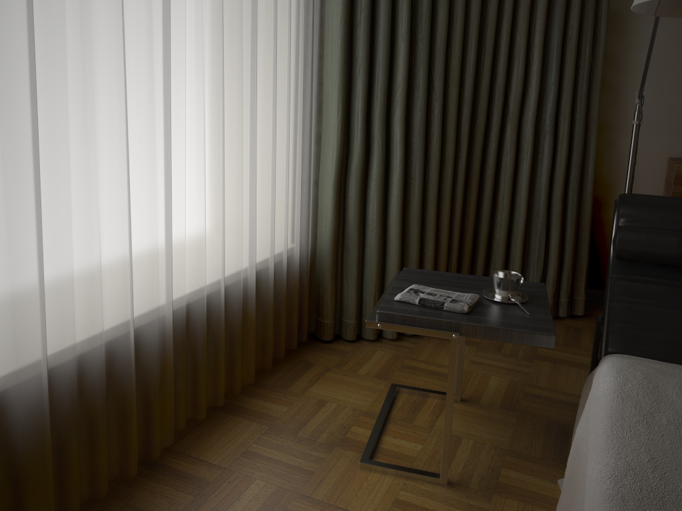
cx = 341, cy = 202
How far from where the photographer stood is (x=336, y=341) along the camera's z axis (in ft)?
9.22

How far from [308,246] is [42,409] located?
1374mm

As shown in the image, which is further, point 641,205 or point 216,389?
point 641,205

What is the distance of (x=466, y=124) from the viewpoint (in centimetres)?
283

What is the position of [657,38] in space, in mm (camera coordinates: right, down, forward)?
(1671, -866, 3110)

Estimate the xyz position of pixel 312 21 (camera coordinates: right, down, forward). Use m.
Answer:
(-0.12, -0.75, 2.45)

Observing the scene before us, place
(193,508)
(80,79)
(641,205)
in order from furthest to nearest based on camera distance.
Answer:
(641,205), (193,508), (80,79)

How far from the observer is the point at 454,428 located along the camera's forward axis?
2109 mm

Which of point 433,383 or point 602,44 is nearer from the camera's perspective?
point 433,383

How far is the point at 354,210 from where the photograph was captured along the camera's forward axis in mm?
2687

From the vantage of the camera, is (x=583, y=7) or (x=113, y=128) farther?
(x=583, y=7)

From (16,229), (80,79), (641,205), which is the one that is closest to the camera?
(16,229)

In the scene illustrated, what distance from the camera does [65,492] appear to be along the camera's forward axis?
154cm

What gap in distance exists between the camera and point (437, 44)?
8.79ft

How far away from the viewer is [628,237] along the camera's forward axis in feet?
7.27

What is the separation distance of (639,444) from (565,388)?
1.24 m

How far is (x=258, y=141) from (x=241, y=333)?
72 cm

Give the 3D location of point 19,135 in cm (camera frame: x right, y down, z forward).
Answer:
(-70, -15, 127)

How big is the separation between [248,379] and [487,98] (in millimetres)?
1713

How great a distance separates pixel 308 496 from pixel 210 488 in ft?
0.96

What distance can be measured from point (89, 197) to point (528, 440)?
5.38 ft

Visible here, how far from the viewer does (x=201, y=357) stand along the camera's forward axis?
1.99m

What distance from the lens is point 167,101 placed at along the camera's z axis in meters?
1.71
